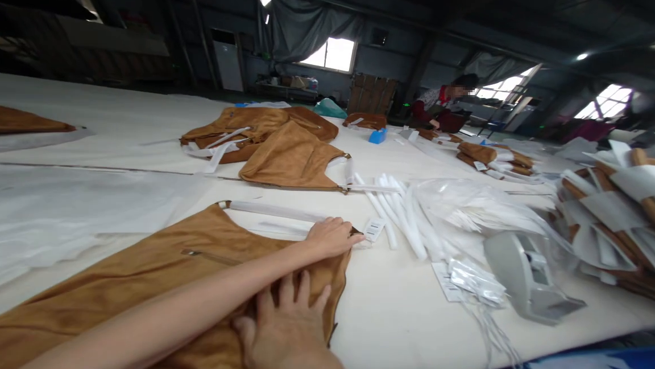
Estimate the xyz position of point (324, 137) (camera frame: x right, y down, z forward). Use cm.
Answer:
(-1.4, -35.1, 102.9)

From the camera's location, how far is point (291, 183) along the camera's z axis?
598 millimetres

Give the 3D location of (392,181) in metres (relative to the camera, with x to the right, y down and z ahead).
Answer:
(0.247, -0.017, 0.661)

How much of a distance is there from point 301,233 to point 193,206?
29.5cm

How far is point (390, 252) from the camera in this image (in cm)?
43.5

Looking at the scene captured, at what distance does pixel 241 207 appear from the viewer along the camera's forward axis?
53.4cm

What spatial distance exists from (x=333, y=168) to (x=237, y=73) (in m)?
6.01

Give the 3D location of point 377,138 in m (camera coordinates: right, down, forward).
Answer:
(0.342, -0.409, 1.179)

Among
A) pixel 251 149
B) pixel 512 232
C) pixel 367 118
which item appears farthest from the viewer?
pixel 367 118

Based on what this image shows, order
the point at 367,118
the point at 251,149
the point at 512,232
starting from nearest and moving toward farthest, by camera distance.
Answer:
the point at 512,232
the point at 251,149
the point at 367,118

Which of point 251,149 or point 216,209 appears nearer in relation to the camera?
point 216,209

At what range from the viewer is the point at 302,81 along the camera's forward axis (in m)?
5.11

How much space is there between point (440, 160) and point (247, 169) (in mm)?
951

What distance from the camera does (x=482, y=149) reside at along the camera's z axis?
0.95 metres

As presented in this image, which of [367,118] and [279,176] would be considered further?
[367,118]

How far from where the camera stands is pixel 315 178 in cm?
64.6

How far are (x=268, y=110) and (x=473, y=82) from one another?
1.63m

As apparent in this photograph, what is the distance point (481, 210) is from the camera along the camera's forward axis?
455mm

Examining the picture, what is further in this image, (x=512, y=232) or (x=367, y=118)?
(x=367, y=118)

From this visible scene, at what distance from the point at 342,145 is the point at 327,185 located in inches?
20.68

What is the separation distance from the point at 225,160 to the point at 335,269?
635 mm

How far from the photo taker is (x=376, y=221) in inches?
20.21

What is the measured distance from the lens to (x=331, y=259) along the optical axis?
390mm
